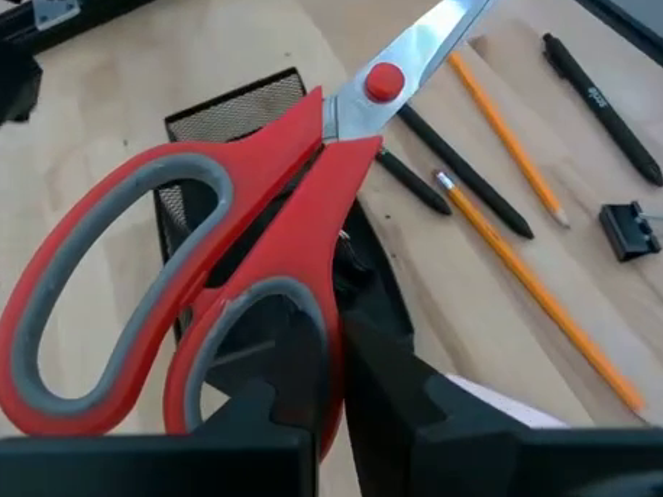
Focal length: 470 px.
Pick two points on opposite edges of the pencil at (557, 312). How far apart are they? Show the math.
Physical size ≈ 17.3 cm
Opposite edges: (434, 173), (641, 408)
Size in pixels = sqrt((641 - 434)^2 + (408 - 173)^2) = 313 px
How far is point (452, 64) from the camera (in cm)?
36.4
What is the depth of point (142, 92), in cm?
43.6
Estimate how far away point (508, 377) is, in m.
0.25
